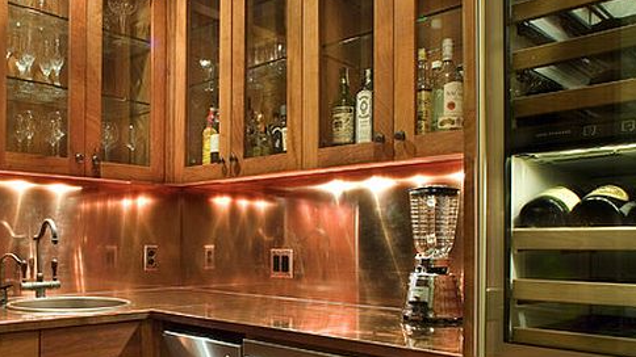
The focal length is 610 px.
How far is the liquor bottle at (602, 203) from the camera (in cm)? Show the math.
Endpoints: (575, 206), (628, 206)
Real size ≈ 9.5 cm
Size in pixels = 628 - 575 = 53 px
Distance from the camera = focal length × real size / size in pixels = 610 × 9.5 / 53 = 109.3 cm
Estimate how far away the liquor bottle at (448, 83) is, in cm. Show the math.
Endpoints: (451, 37), (448, 129)
Real size ≈ 26.1 cm
Size in pixels = √((451 - 448)² + (129 - 37)²) = 92 px
Distance from the camera = focal length × real size / size in pixels = 610 × 26.1 / 92 = 173.1 cm
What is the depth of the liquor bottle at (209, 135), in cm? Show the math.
Endpoints: (211, 106), (210, 164)
Real size ≈ 22.8 cm
Size in pixels = √((211 - 210)² + (164 - 106)²) = 58 px
Distance from the camera = focal length × real size / size in pixels = 610 × 22.8 / 58 = 239.8 cm
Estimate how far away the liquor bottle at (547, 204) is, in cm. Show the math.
Endpoints: (520, 209), (579, 204)
Real size ≈ 11.1 cm
Size in pixels = √((579 - 520)² + (209 - 204)²) = 59 px
Distance from the camera = focal length × real size / size in pixels = 610 × 11.1 / 59 = 114.8 cm
